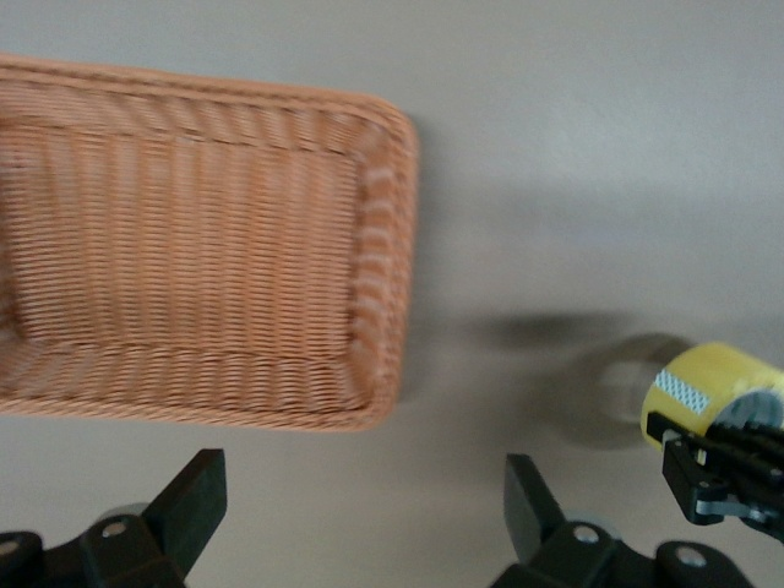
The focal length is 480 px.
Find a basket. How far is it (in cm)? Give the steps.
Position in the image: (184, 245)
Opposite edges: (192, 422), (211, 78)
Size in the image = √((211 − 192)² + (422 − 78)²) = 345 px
Actual size ≈ 24.6 cm
Distance from the camera = focal length × actual size / size in the image = 480 × 24.6 / 345 = 34.2 cm
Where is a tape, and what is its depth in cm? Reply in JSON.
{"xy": [712, 381], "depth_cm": 35.5}
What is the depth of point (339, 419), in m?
0.37
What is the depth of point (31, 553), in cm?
9.6
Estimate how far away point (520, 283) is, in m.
0.41
